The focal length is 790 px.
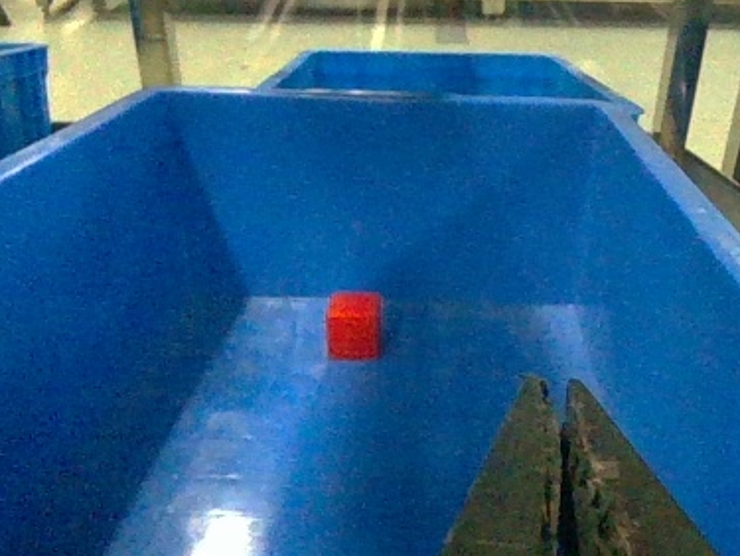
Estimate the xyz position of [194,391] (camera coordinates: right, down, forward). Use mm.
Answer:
(-112, 73, 539)

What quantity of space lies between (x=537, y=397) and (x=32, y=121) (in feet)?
3.232

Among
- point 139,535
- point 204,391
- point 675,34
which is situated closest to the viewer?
point 139,535

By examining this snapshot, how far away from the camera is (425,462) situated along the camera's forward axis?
1.539 ft

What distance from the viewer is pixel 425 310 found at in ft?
2.056

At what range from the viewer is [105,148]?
507mm

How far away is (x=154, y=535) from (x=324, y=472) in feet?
0.306

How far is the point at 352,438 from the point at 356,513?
63 mm

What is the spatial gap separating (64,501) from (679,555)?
1.416ft

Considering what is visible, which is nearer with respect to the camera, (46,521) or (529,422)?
(529,422)

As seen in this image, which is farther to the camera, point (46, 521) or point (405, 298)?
point (405, 298)

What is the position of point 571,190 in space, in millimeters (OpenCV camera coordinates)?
(152, -66, 585)

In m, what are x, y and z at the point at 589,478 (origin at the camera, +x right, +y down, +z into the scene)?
(0.022, 0.020, 0.079)

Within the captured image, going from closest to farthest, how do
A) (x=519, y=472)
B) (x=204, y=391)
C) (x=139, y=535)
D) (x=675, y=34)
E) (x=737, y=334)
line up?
(x=519, y=472), (x=737, y=334), (x=139, y=535), (x=204, y=391), (x=675, y=34)

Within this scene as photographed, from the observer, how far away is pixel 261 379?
55.1 cm

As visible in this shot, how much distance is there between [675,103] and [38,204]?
0.782 meters

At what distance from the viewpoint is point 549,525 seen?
75mm

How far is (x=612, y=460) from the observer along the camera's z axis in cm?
8.1

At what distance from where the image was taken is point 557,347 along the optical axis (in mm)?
572

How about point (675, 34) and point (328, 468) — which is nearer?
point (328, 468)

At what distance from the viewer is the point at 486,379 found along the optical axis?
0.542 metres

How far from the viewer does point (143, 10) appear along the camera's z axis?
0.941 metres

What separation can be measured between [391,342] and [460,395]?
0.266 ft
